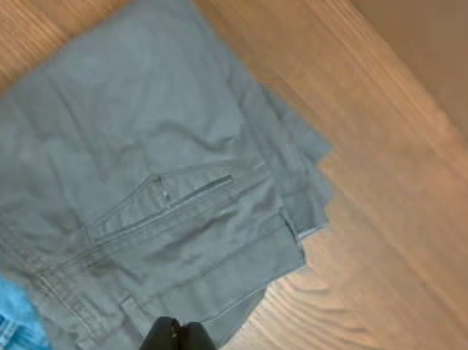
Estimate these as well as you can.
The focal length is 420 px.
From this vantage point, how far off is the grey cloth at column 131, row 185? Roughly is fine. Answer: 0.32 m
Can I get the width of the grey cloth at column 131, row 185? Roughly is fine. Answer: 0.24 m
